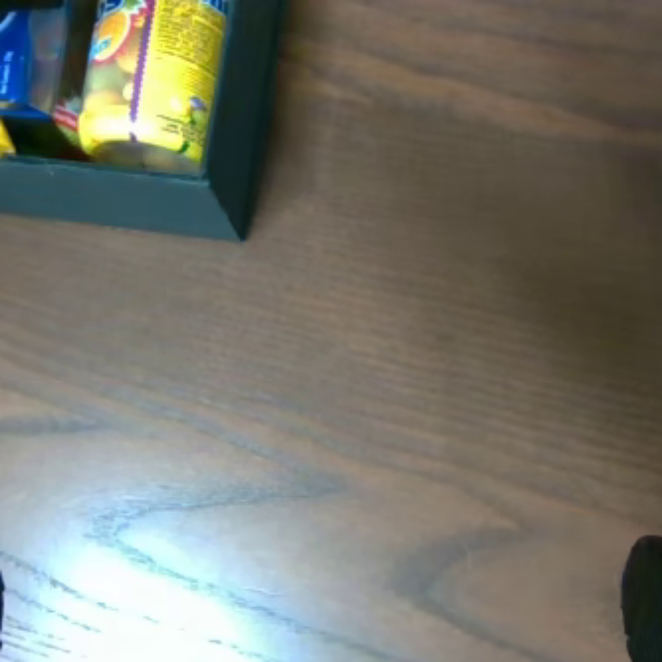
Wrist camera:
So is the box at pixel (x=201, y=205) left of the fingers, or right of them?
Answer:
Left.
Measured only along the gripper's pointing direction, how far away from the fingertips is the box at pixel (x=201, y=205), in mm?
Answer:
182 millimeters.
